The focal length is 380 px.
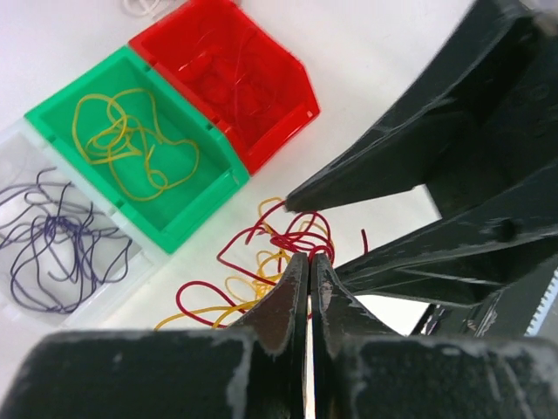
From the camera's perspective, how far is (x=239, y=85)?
0.474m

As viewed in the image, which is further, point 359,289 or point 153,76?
point 153,76

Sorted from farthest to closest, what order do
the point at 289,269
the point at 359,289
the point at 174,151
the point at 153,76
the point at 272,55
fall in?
the point at 174,151 > the point at 272,55 > the point at 153,76 > the point at 359,289 > the point at 289,269

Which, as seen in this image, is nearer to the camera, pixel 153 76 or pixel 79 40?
pixel 153 76

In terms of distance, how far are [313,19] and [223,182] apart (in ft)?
0.921

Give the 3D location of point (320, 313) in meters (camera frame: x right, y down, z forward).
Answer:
(0.010, 0.024, 0.085)

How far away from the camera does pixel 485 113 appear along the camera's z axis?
5.80 inches

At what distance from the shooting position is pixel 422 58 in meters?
0.522

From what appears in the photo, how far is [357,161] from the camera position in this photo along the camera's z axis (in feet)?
0.520

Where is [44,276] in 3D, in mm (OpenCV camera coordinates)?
(-236, 68, 403)

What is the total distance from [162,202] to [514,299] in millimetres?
446

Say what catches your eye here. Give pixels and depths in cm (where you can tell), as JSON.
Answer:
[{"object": "red bin", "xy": [289, 131], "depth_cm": 43.9}, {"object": "green bin", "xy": [210, 205], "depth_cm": 41.0}, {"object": "red strands", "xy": [296, 240]}]

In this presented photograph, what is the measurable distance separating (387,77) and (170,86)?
11.44 inches

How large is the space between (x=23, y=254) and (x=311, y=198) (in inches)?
14.04

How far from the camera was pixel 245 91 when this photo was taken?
47.2 cm

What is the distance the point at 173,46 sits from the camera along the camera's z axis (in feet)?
1.444

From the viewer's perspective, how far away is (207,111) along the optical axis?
38.8cm

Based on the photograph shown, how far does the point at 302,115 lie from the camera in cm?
44.4
